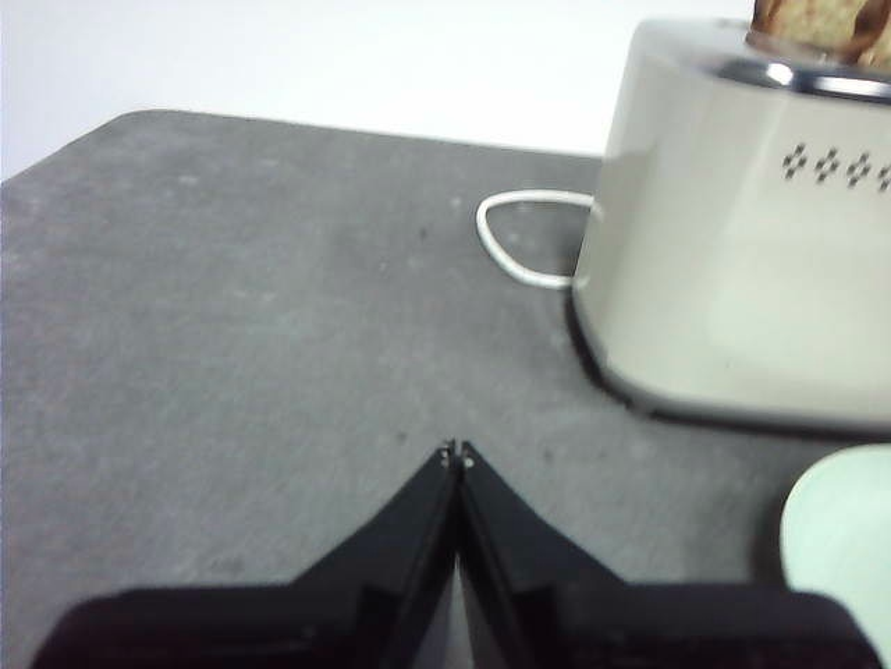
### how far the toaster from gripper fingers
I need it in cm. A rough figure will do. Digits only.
22

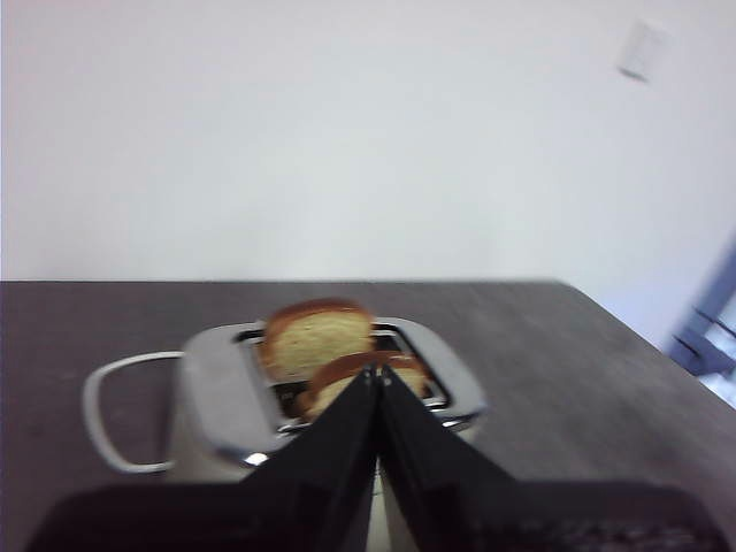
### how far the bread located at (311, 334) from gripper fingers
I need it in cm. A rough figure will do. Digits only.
32

